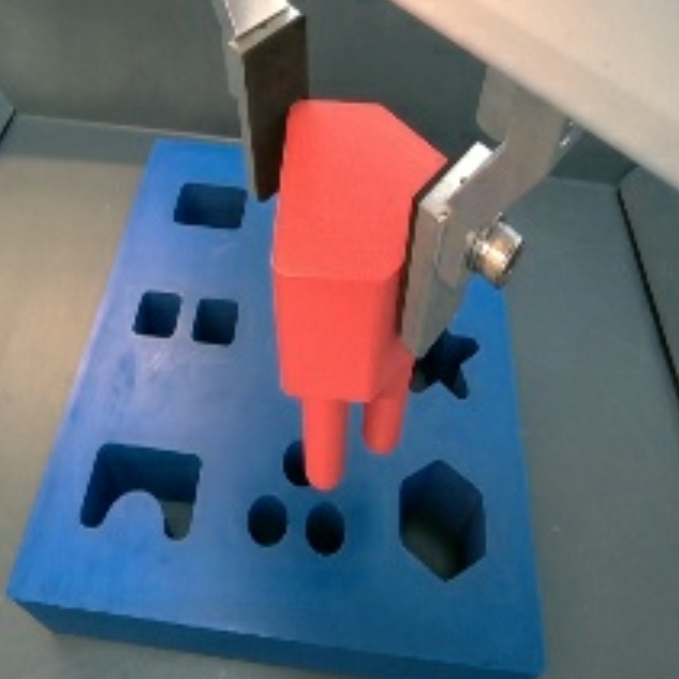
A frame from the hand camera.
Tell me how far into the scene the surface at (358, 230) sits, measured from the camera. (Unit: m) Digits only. 0.125
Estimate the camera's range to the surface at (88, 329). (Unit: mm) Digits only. 324
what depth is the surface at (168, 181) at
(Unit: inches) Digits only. 12.6
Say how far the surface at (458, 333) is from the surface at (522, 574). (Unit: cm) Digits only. 10.0
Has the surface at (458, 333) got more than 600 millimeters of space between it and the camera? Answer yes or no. No
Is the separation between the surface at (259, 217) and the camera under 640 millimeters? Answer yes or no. Yes
